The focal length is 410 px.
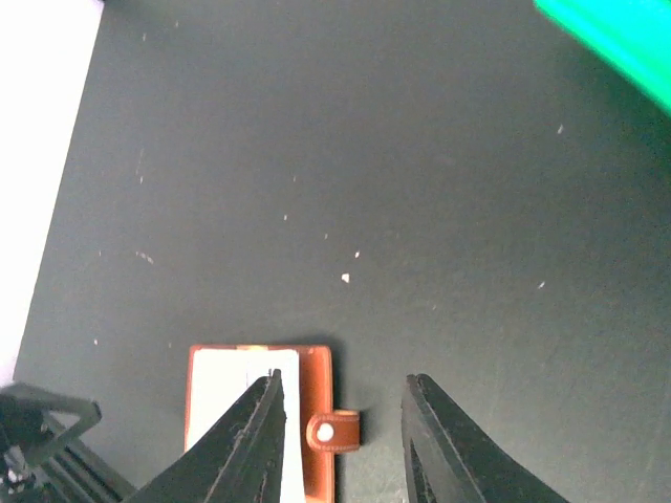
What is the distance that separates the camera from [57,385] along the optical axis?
1.734 feet

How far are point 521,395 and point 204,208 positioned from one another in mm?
314

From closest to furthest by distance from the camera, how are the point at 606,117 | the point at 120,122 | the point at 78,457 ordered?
the point at 606,117, the point at 78,457, the point at 120,122

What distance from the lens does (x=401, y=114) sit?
10.90 inches

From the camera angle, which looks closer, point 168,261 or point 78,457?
point 168,261

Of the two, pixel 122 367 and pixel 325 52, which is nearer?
pixel 325 52

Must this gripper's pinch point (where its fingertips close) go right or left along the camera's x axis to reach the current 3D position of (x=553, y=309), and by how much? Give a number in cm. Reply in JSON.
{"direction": "right", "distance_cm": 10.6}

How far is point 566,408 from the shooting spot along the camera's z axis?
190 mm

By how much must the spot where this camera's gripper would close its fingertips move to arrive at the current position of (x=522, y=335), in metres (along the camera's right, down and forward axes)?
(0.094, 0.009, 0.112)

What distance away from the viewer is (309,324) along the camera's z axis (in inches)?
11.49

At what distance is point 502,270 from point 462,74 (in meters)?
0.126

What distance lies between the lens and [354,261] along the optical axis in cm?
27.8

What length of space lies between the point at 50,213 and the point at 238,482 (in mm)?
748

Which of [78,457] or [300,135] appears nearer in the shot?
[300,135]

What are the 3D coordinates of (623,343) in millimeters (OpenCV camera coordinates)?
(131, 40, 182)

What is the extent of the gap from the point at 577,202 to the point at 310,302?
17.6 cm

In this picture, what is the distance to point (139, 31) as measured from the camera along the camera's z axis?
57.7cm

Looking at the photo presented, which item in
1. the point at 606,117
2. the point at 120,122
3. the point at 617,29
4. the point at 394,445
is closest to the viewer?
the point at 617,29

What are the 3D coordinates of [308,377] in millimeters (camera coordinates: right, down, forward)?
(-15, 81, 266)

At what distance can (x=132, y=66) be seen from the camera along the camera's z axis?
56.9cm

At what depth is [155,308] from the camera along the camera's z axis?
1.369 ft

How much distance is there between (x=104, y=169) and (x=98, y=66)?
8.51 inches

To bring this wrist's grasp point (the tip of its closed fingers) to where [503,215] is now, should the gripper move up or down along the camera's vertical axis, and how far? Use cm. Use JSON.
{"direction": "up", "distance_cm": 5.4}

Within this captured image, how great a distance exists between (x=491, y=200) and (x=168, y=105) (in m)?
0.407

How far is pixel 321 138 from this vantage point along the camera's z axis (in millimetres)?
319

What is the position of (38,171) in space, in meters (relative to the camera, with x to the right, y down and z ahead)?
(-0.501, -0.139, 0.693)

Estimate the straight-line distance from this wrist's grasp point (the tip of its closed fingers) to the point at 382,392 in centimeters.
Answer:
16.4
